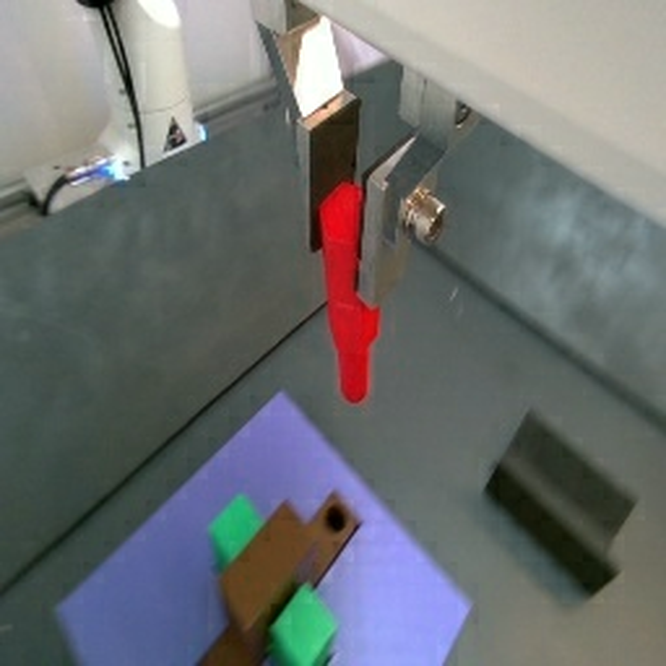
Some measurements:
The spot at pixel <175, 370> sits 450 millimeters from the camera.
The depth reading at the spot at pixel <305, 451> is 394 millimeters.
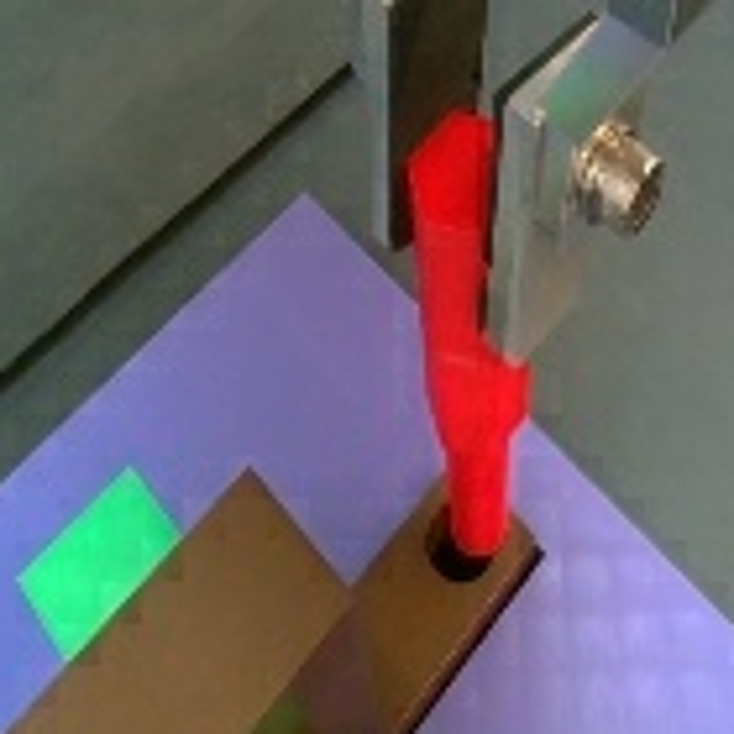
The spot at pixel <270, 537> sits 152 millimeters from the camera.
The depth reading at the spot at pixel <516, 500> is 238 millimeters.
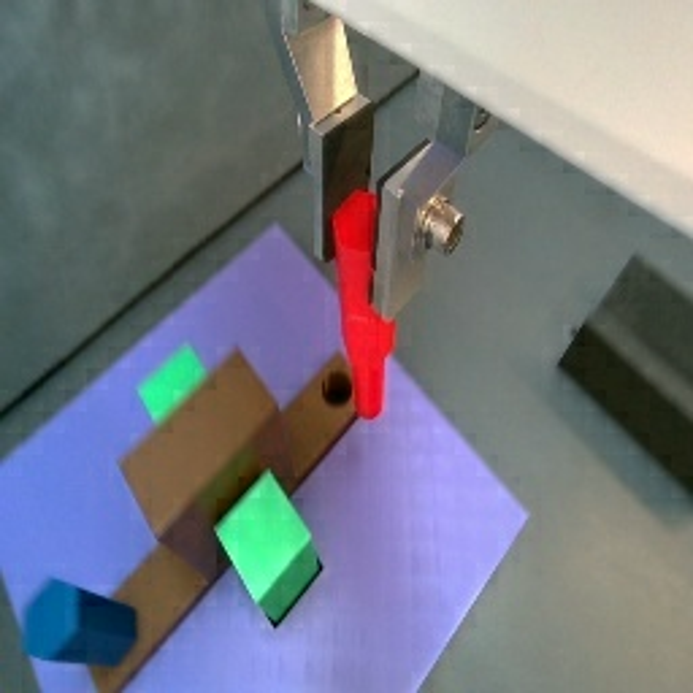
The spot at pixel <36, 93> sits 313 millimeters from the camera.
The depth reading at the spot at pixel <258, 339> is 284 millimeters.
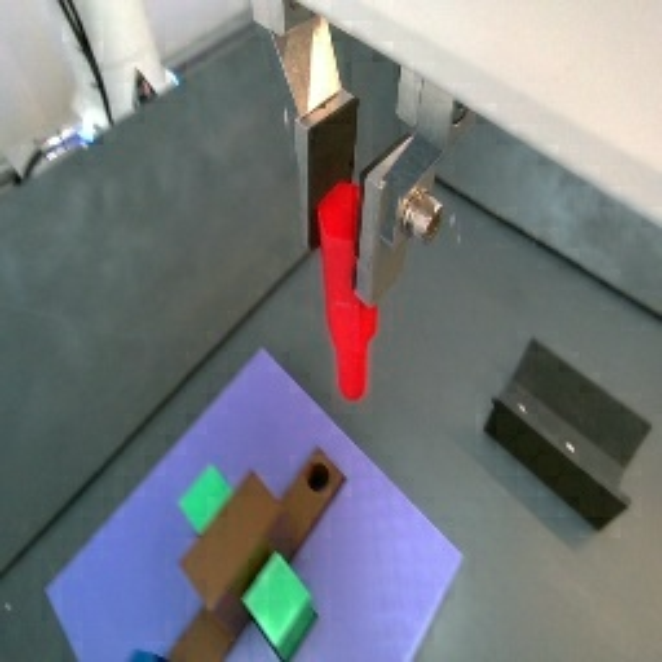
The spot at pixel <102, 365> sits 408 millimeters from the camera.
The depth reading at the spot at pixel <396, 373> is 453 millimeters.
